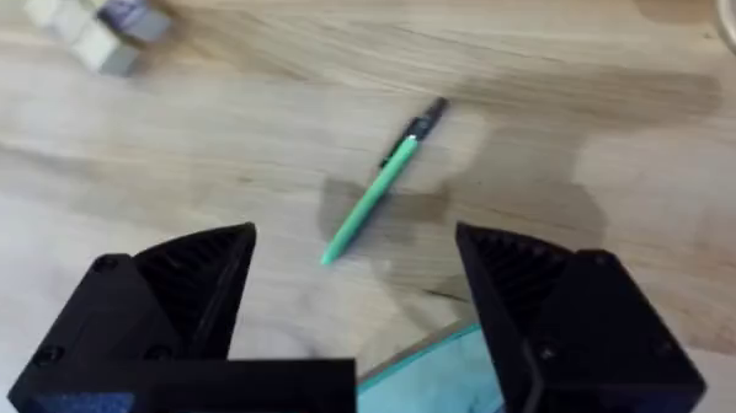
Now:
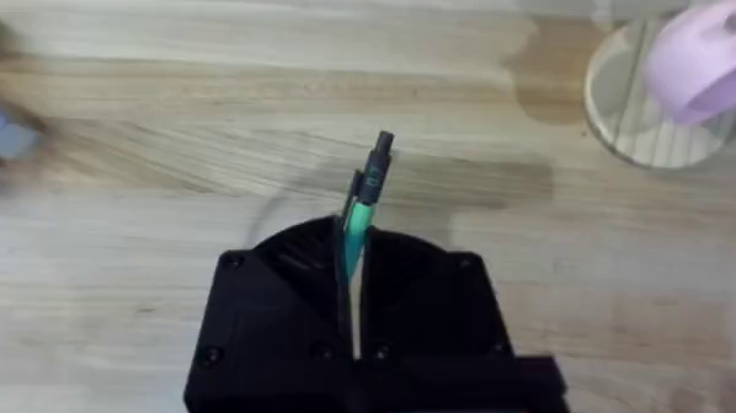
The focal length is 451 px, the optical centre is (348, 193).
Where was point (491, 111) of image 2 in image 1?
[597, 7]
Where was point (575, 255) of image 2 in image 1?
[665, 167]
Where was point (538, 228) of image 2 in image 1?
[628, 136]
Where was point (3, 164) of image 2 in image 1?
[144, 46]
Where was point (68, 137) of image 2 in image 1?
[192, 23]
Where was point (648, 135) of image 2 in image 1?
out of view
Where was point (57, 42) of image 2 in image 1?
out of view
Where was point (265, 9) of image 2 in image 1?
out of view
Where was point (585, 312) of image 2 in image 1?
[664, 226]
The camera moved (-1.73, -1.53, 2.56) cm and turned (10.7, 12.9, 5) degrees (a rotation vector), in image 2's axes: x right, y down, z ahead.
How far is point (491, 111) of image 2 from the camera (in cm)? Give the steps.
Same point in image 1: (597, 7)
Lens distortion: small
Corrected for the turn = (597, 7) rotated by (-10.7, -12.9, -5) degrees = (457, 97)
Shift in x = 457 - 491 = -34 px
Pixels from centre = 457 - 348 = 109 px
Depth = (focal length × move right - pixels from centre × move ahead) / shift = (451 × (-1.73) - 109 × 2.56) / (-34) = (-780.23 - 279.04) / (-34) = -1059.27 / (-34) = 31.2 cm
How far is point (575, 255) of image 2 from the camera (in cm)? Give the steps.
Same point in image 1: (665, 167)
Lens distortion: small
Corrected for the turn = (665, 167) rotated by (-10.7, -12.9, -5) degrees = (533, 230)
Shift in x = 533 - 575 = -42 px
Pixels from centre = 533 - 348 = 185 px
Depth = (focal length × move right - pixels from centre × move ahead) / shift = (451 × (-1.73) - 185 × 2.56) / (-42) = (-780.23 - 473.6) / (-42) = -1253.83 / (-42) = 29.9 cm
